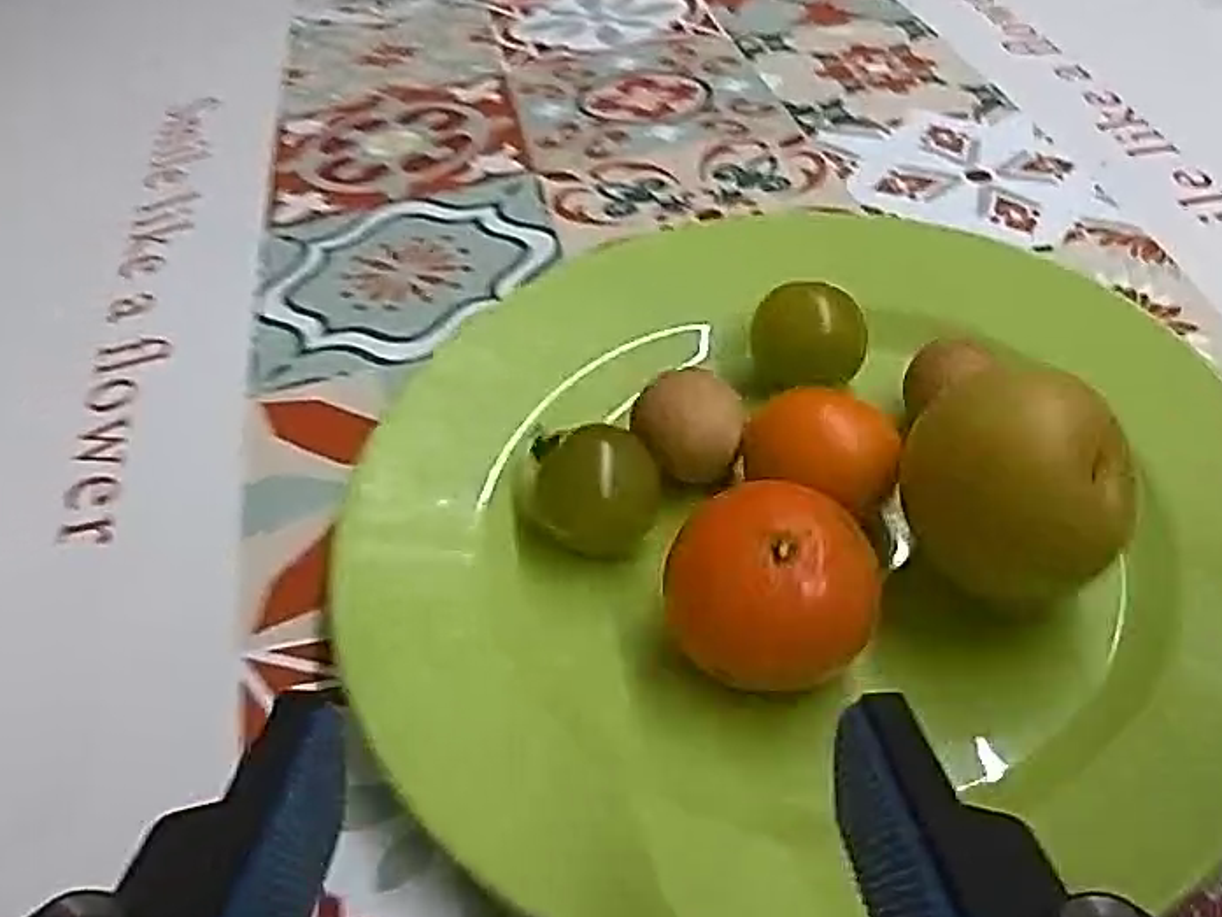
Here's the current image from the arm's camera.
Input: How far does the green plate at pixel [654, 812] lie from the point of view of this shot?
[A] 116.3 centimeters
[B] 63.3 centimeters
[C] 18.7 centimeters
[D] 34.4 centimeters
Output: [C]
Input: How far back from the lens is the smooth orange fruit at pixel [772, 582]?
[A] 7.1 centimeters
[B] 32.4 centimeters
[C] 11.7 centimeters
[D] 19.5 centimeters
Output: [D]
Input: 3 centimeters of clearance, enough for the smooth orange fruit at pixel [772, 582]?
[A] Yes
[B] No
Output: [B]
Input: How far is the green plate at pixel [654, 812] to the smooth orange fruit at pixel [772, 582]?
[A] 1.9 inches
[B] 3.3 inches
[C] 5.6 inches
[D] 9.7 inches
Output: [A]
